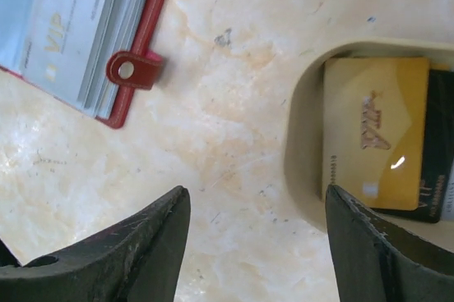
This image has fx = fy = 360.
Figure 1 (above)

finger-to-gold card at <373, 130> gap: 88 mm
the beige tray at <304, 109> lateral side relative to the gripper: Right
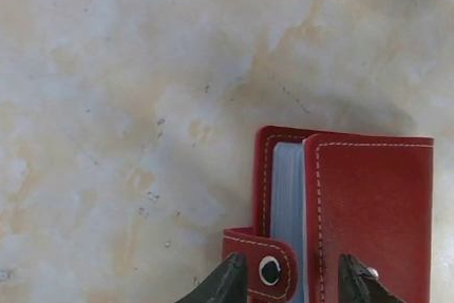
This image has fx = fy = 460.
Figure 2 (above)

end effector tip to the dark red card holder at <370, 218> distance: 36 mm
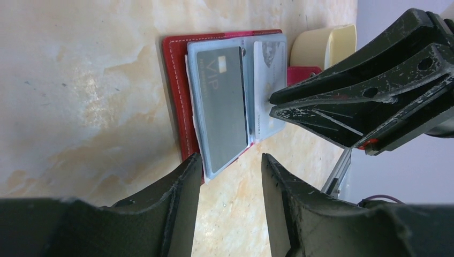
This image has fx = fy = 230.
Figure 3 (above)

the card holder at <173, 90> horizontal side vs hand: Left
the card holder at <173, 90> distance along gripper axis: 25 mm
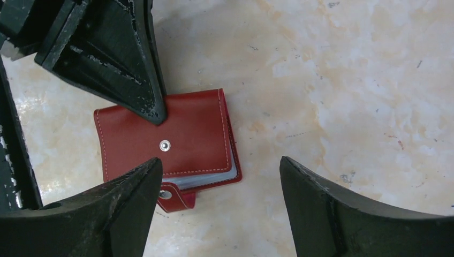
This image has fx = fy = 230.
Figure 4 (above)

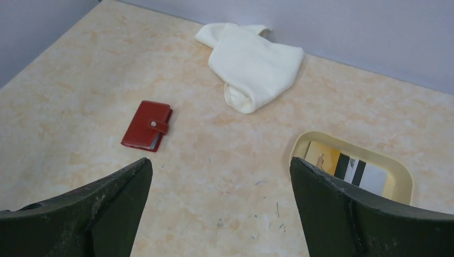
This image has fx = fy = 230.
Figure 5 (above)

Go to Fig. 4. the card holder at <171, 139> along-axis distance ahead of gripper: 32 mm
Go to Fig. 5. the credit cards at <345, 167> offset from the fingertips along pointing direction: 132 mm
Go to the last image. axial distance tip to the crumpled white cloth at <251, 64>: 369 mm
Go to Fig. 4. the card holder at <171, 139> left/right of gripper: Left
